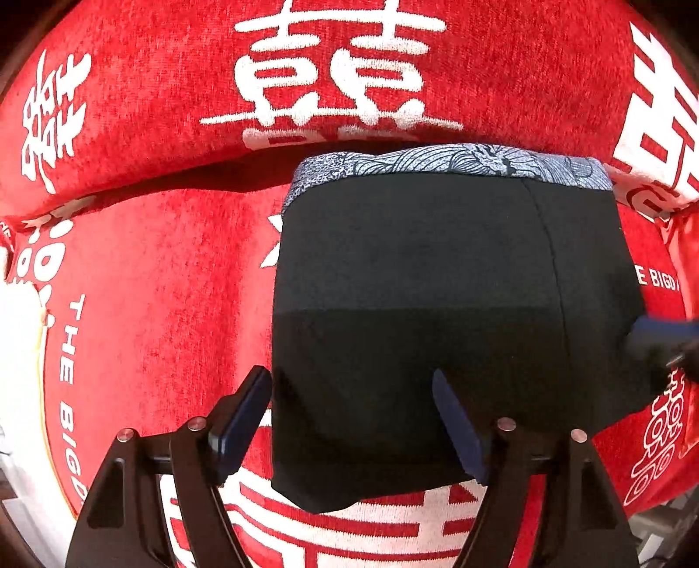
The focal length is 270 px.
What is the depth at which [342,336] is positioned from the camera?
0.130 metres

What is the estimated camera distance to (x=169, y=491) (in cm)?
14.9

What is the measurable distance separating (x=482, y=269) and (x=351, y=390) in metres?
0.088

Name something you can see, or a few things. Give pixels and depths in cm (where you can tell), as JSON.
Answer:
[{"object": "raised back cushion", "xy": [175, 88]}, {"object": "red cloth", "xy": [144, 271], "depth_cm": 19.9}, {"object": "black pants", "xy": [415, 306], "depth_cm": 12.7}, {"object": "blue-grey patterned waistband", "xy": [455, 164]}]

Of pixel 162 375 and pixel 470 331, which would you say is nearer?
pixel 470 331

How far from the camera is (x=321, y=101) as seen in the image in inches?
5.87

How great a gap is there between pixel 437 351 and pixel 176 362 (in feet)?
0.641

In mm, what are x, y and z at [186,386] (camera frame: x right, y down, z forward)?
(-132, 70, 181)

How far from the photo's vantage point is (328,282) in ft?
0.452

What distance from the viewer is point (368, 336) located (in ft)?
0.418

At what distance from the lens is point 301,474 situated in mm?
117

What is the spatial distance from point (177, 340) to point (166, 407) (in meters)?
0.058

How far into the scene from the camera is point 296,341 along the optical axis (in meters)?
0.134

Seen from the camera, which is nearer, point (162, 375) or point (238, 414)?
point (238, 414)

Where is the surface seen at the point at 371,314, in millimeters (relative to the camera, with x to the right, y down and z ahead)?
(10, 7, 130)

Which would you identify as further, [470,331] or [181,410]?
[181,410]

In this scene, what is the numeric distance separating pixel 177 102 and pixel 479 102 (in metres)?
0.226

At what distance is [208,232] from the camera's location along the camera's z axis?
0.221m
